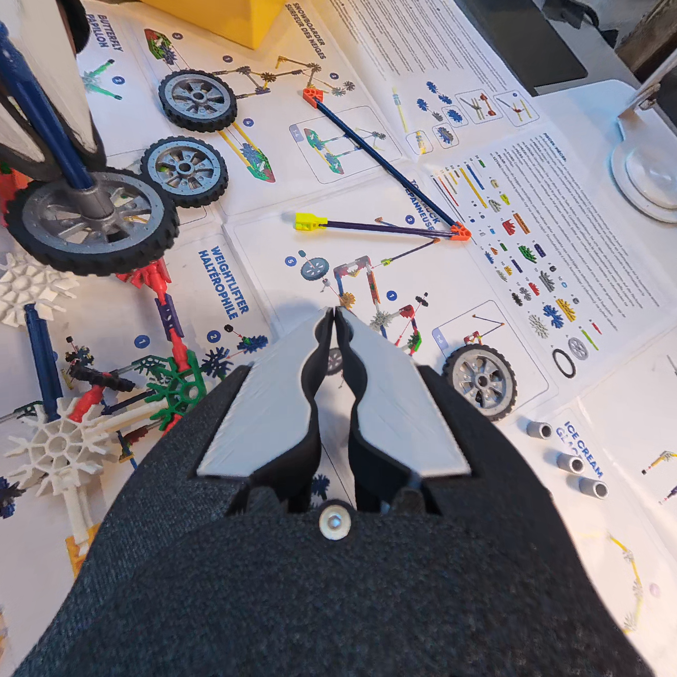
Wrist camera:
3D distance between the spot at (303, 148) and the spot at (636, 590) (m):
0.328
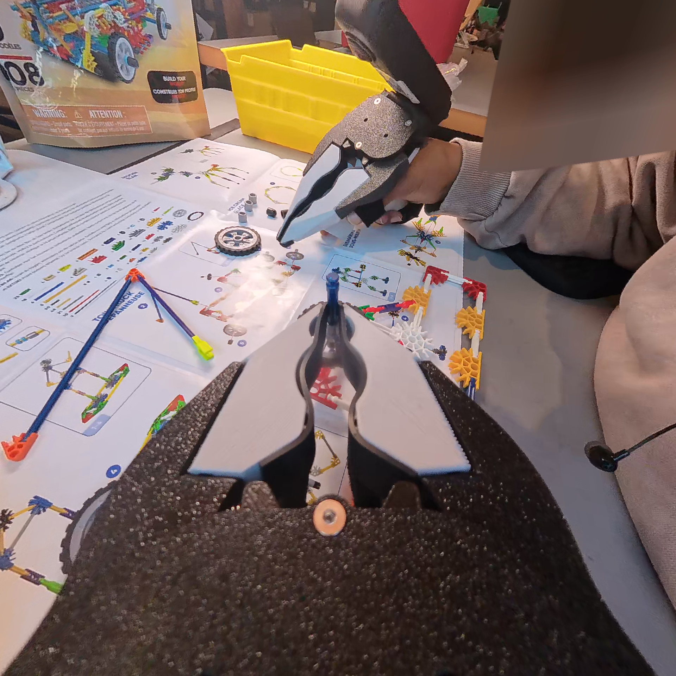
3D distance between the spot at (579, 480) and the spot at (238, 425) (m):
0.228
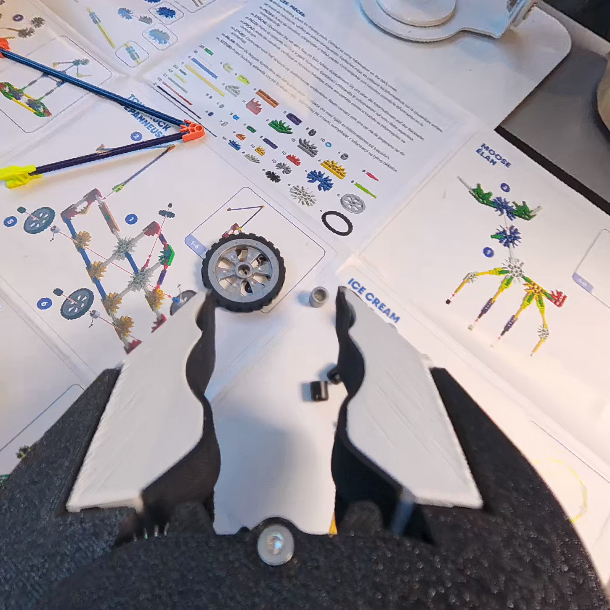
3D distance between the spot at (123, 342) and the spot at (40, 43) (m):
0.219
